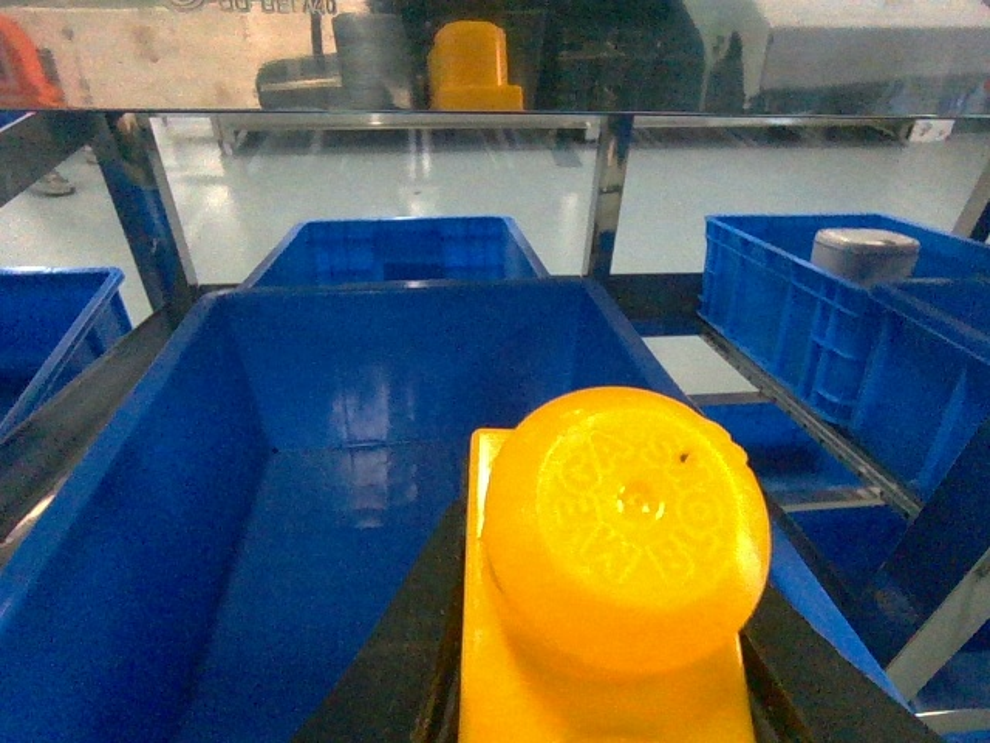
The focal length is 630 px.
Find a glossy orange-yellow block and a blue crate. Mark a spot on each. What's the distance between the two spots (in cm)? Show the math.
Glossy orange-yellow block: at (616, 568), depth ≈ 6.1 cm
Blue crate: at (469, 248), depth ≈ 97.3 cm
Offset in the image plane ≈ 24.7 cm
Depth offset = 97.3 − 6.1 = 91.2 cm
Distance = √(offset in the image plane² + depth offset²) = √(24.7² + 91.2²) = 94.5 cm
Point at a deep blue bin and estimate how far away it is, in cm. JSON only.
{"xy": [228, 542], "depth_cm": 49.4}
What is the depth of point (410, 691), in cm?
6.1
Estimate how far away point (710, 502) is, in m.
0.066
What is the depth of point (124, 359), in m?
0.790
